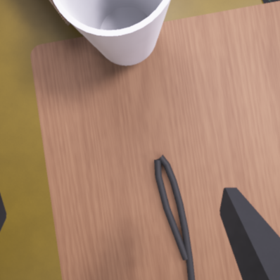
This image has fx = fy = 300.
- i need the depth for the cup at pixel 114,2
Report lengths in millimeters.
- 251 millimeters
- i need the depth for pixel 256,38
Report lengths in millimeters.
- 256 millimeters
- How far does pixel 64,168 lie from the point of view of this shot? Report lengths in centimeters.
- 25.8 centimeters
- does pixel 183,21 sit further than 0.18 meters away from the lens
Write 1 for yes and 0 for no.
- 1
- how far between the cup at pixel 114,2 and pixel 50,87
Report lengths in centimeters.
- 8.8 centimeters
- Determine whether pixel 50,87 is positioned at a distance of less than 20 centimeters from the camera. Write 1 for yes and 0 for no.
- 0
